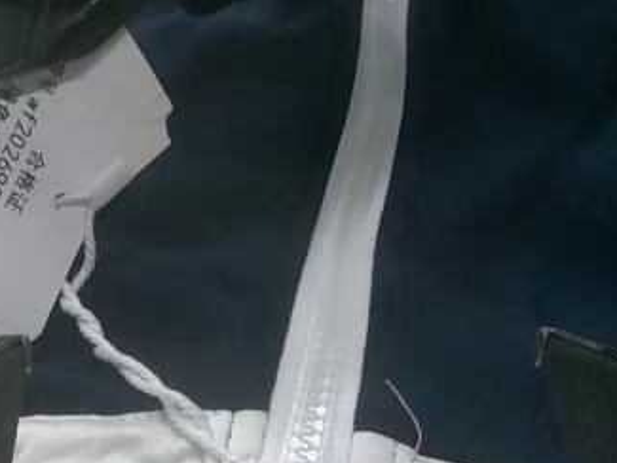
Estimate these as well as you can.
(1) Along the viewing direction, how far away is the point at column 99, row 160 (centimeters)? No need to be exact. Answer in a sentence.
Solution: The point at column 99, row 160 is at a depth of 15 cm.
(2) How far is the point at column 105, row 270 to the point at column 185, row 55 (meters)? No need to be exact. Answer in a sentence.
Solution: The distance separating the point at column 105, row 270 and the point at column 185, row 55 is roughly 0.08 m.
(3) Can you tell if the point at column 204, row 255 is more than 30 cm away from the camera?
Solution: nope
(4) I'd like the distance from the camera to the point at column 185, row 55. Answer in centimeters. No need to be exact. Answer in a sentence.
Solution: From the viewpoint of this photo, the point at column 185, row 55 is 21 cm away.
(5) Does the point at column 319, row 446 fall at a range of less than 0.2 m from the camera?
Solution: yep
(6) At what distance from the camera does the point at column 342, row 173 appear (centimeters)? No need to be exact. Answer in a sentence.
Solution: The estimated depth of the point at column 342, row 173 from the camera is 18 cm.
